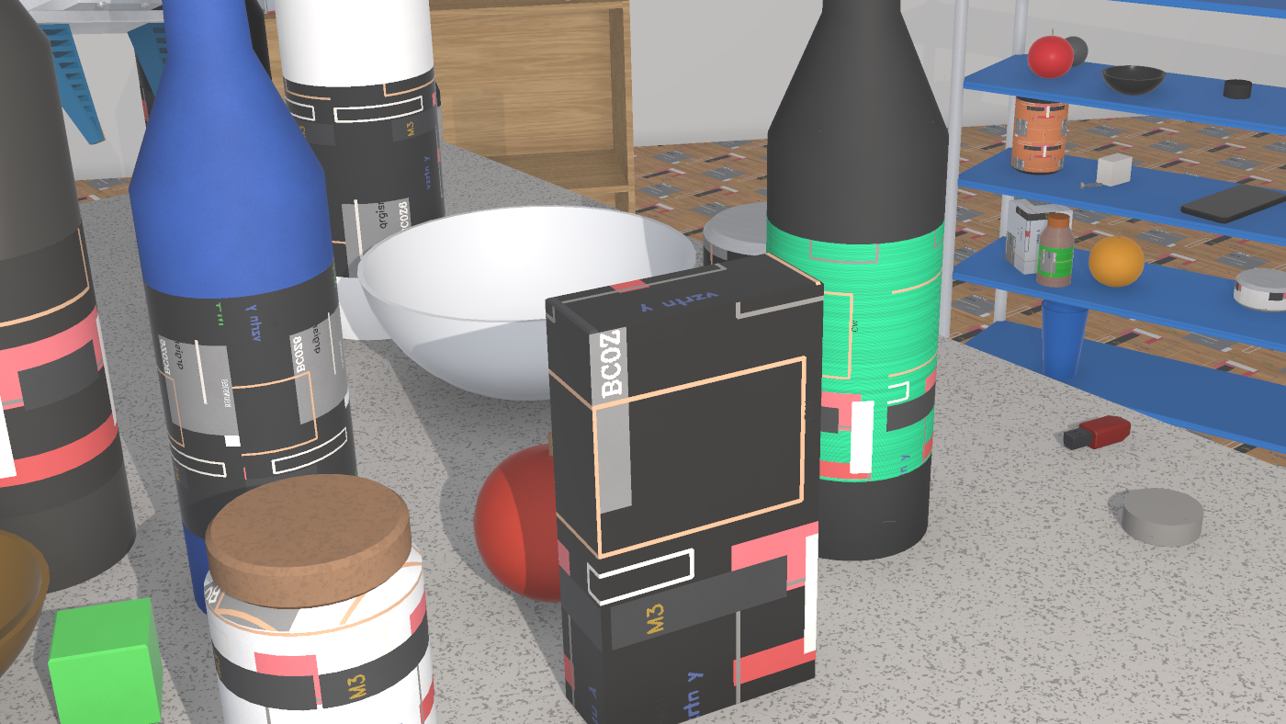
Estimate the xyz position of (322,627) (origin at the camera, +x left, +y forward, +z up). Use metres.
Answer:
(0.098, 0.490, -0.081)

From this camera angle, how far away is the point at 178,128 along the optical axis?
1.971ft

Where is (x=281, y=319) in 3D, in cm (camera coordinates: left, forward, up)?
(14.2, 62.5, 1.7)

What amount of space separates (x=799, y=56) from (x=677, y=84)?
12.33 inches

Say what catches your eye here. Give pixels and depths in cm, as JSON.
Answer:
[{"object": "cube", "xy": [107, 664], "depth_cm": 59.9}, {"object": "box", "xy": [687, 487], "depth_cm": 56.8}]

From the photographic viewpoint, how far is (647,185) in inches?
146.27

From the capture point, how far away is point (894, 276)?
2.164ft

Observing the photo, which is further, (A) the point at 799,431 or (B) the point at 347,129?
(B) the point at 347,129

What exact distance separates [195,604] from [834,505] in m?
0.283

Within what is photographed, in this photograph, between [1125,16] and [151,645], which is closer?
[151,645]

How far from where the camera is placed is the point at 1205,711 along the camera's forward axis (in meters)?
0.606

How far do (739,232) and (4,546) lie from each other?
36.7 centimetres

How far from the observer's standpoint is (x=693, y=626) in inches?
23.31

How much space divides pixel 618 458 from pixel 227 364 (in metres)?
0.175

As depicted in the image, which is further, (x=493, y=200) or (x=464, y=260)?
(x=493, y=200)

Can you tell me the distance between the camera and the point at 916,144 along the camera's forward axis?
2.108 feet

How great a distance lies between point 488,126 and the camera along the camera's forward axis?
2.823 meters

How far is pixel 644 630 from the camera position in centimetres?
58.2
